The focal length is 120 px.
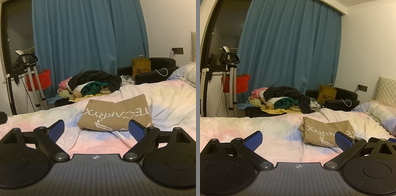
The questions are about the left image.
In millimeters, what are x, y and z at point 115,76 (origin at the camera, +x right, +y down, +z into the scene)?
(200, -241, 1340)

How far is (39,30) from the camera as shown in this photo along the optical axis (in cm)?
126.5

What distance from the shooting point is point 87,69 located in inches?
63.62

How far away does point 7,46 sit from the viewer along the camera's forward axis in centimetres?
135.1

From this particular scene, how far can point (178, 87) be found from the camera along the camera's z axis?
0.625m

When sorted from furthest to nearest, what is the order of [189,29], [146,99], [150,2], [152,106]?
[150,2], [189,29], [146,99], [152,106]

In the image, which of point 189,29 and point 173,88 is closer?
point 173,88

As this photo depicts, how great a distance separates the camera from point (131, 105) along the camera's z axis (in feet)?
1.582

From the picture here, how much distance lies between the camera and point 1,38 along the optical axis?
124.4cm

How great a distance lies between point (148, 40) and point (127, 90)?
1494 mm

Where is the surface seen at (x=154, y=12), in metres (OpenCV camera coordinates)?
(0.847, -1.250, 1.294)

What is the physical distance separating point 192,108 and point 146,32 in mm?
1712

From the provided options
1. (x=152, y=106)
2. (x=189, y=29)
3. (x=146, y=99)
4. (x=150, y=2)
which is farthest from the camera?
(x=150, y=2)

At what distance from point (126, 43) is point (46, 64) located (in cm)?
120.8

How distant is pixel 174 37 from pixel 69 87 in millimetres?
1475

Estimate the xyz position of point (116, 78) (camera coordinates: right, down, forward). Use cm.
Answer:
(20.6, -21.8, 132.2)

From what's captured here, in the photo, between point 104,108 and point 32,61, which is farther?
point 32,61

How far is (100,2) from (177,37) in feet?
3.918

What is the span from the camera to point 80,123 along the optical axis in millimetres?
435

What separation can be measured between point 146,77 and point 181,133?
1.147 meters

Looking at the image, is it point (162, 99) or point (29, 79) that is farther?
point (29, 79)

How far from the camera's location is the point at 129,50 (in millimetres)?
1695

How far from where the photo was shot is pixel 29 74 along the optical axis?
980mm
